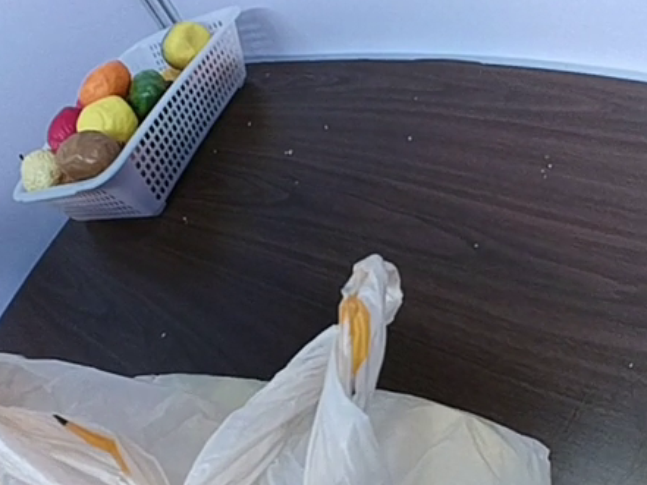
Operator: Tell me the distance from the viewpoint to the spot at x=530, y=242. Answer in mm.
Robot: About 349mm from the camera.
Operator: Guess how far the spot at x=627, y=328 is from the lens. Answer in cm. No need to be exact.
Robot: Around 28cm.
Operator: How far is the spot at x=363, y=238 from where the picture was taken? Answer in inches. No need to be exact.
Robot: Depth: 17in.
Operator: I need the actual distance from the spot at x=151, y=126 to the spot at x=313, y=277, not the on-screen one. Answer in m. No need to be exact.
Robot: I'd say 0.27m.
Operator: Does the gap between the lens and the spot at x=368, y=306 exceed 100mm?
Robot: Yes.
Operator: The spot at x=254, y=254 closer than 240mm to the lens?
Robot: No.
